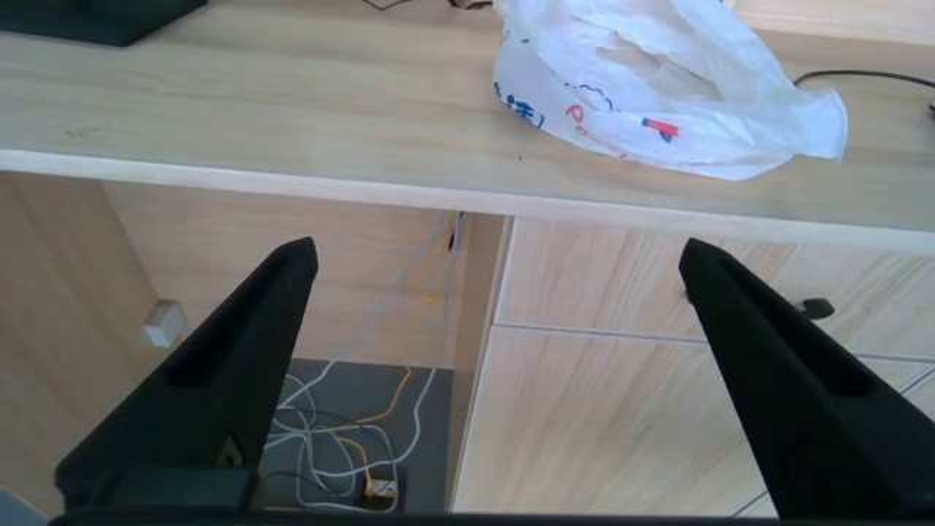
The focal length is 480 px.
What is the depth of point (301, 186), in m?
0.345
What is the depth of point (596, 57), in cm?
35.4
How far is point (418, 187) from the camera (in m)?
0.344
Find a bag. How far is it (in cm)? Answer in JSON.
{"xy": [703, 79], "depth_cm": 45.7}
